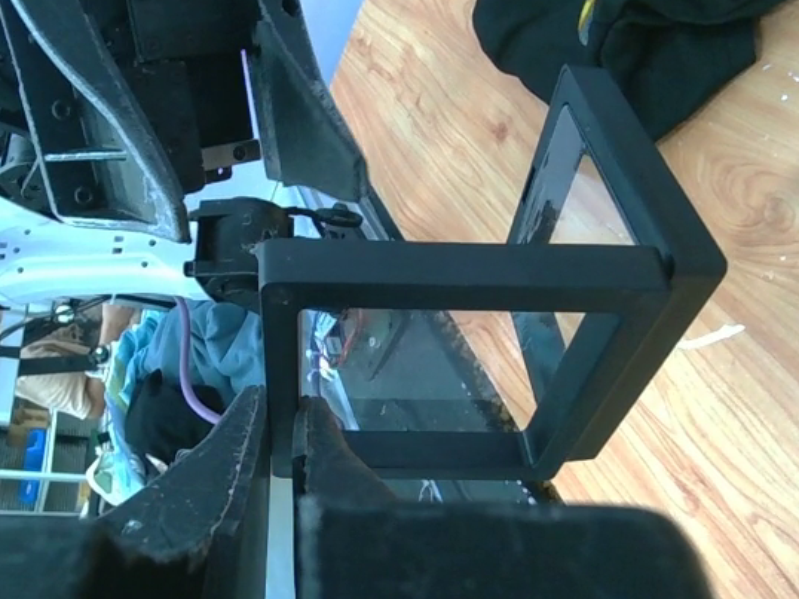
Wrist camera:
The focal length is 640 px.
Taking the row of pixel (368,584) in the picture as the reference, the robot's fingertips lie above it.
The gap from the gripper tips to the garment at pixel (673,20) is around 25.8 cm.
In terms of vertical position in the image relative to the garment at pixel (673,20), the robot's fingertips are further down.
